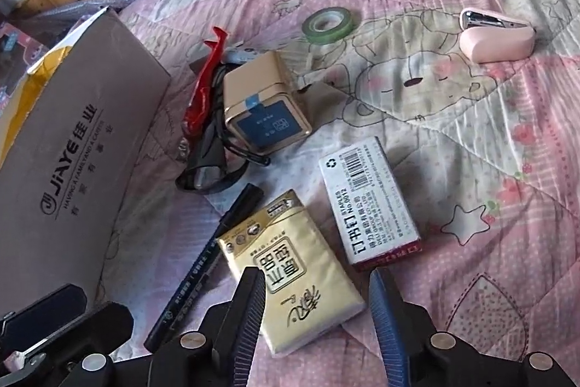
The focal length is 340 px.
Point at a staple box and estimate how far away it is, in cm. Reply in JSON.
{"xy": [370, 204], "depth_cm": 17.6}
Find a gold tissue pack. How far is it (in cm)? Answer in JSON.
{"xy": [291, 270], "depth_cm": 16.6}
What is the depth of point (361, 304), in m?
0.155
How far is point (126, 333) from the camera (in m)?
0.121
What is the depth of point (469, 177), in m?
0.181
